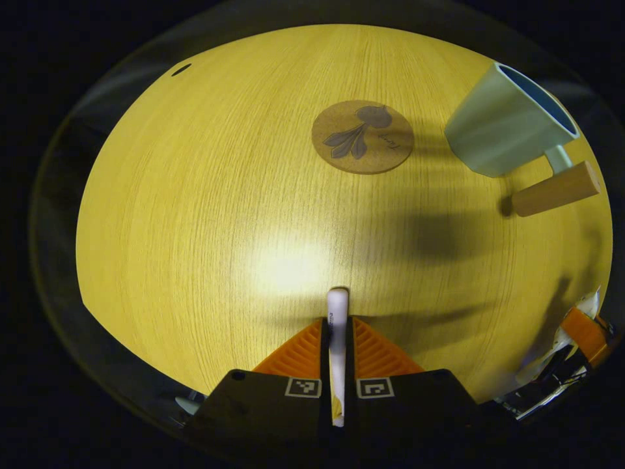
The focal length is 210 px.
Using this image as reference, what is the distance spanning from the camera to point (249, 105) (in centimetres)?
16.7

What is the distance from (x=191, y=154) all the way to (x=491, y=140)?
258mm

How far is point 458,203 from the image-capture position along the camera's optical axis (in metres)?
0.131

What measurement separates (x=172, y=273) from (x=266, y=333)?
11.0 cm

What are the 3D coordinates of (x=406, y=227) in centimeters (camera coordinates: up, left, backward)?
(0.6, -6.6, -13.6)

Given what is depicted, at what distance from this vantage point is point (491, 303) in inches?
4.62

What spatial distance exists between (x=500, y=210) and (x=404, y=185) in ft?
0.310

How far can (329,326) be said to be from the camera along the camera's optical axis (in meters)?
0.131

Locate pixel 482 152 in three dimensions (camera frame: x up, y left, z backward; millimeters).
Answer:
(72, -122, -105)

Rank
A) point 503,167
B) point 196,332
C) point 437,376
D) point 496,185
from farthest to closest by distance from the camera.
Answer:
1. point 196,332
2. point 496,185
3. point 503,167
4. point 437,376

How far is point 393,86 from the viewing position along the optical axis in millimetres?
147

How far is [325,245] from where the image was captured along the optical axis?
144 mm

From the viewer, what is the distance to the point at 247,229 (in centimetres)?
15.4

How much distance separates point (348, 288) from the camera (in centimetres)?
13.9

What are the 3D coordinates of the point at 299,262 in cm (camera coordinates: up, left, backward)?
(-2.3, 1.0, -14.6)

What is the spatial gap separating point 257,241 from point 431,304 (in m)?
0.141

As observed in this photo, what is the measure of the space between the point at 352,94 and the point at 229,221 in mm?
169

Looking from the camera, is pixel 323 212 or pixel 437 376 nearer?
pixel 437 376

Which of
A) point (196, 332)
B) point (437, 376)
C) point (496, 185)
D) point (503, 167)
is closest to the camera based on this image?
point (437, 376)

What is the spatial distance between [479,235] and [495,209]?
0.033 meters

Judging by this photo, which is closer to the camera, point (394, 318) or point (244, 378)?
point (244, 378)

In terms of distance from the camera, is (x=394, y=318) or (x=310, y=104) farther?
(x=310, y=104)

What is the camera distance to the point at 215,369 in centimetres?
15.1
